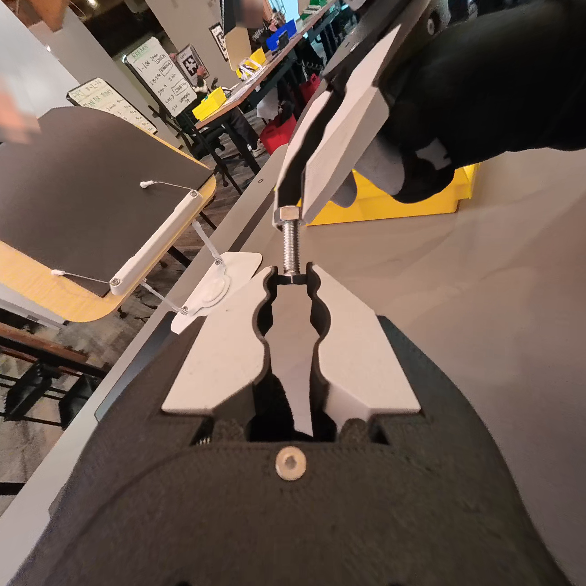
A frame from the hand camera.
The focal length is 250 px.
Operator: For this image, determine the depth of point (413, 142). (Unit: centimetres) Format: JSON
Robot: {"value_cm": 14.0}
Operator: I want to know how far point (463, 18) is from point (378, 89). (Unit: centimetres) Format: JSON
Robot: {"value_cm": 207.8}
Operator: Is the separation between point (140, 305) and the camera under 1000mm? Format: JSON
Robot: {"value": false}
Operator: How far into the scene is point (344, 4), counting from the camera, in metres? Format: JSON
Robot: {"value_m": 2.972}
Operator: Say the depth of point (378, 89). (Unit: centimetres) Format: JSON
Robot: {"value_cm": 10.8}
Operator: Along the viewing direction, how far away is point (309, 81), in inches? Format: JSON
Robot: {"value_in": 114.2}
